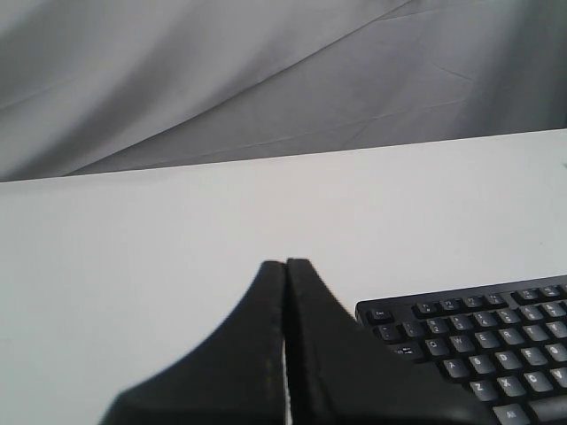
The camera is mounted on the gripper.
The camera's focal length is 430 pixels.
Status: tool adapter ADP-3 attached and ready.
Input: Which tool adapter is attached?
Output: ADP-3
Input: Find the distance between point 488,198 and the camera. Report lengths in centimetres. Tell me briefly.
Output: That's 52.0 centimetres.
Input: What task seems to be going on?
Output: The gripper seems to be near a keyboard, perhaps to press its keys or move it, but the exact task isn't clear.
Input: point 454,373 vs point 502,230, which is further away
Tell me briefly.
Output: point 502,230
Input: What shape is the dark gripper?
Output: It is roughly triangular, narrowing to a blunt tip.
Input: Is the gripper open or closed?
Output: It looks closed.
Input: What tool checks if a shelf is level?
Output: A spirit level
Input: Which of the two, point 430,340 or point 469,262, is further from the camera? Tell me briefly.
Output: Probably point 469,262.
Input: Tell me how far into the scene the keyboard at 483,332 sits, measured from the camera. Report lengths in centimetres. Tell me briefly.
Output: Estimated at 32.5 centimetres.
